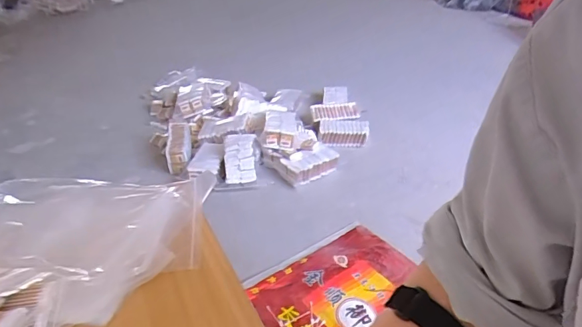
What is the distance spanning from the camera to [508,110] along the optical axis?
24.4 cm

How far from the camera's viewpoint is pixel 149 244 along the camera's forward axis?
22.11 inches

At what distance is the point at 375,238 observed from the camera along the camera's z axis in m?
1.353

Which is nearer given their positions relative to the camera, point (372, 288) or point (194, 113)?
point (372, 288)

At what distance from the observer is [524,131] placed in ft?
0.776

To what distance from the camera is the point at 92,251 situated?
545mm

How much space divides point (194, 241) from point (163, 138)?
5.007 feet

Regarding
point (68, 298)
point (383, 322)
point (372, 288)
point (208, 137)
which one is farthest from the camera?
point (208, 137)

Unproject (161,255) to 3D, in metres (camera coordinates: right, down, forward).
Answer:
(-0.163, 0.116, 0.544)

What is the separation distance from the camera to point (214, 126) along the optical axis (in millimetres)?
1865

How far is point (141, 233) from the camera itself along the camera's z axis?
0.574 meters

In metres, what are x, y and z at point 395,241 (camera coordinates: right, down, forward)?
(0.382, 0.285, 1.569)

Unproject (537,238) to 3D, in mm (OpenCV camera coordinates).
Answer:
(145, 44, 253)

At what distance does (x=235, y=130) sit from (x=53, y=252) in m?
1.253

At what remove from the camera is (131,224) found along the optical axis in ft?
1.929

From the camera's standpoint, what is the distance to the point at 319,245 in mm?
1357

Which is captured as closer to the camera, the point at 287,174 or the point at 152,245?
the point at 152,245

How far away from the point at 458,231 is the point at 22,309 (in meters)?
0.443

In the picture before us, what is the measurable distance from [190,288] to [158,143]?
62.36 inches

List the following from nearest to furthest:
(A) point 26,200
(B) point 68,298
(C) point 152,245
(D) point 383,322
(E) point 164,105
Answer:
(D) point 383,322 < (B) point 68,298 < (C) point 152,245 < (A) point 26,200 < (E) point 164,105

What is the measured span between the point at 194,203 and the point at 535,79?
0.536 metres

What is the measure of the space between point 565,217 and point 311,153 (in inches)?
57.77

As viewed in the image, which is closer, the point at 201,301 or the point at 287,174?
the point at 201,301
